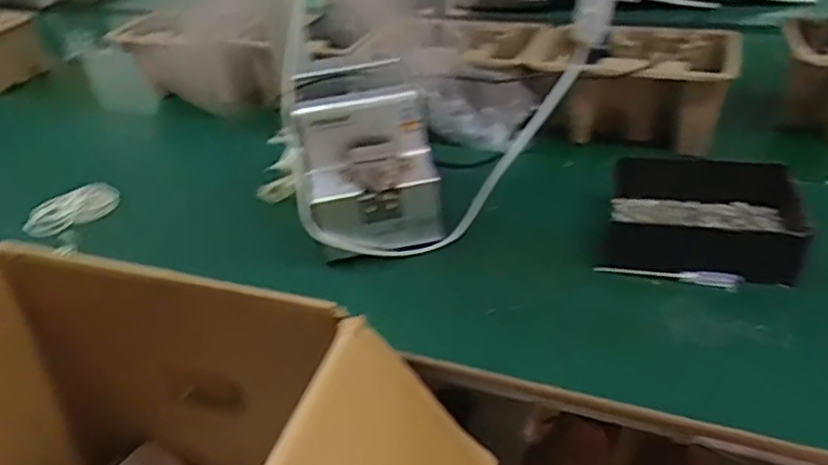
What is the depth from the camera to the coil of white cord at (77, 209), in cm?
76.6
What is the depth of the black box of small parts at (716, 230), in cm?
60.6
